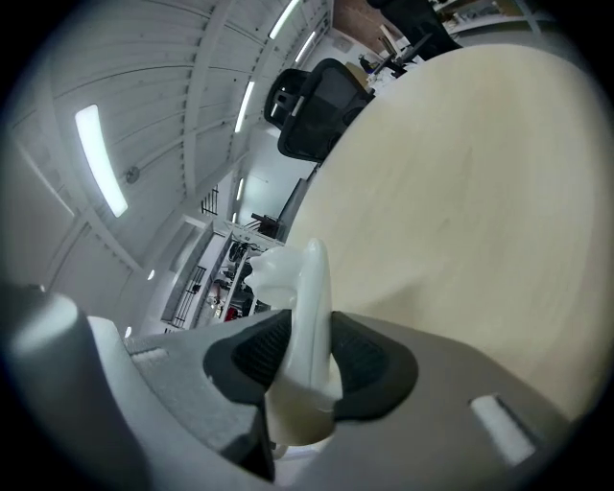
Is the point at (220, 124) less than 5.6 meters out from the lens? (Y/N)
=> Y
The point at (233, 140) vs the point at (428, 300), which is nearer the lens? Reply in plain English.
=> Pretty sure it's the point at (428, 300).
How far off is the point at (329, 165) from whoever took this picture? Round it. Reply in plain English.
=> That's 0.58 meters.
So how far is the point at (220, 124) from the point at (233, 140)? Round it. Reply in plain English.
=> It comes to 0.92 meters.
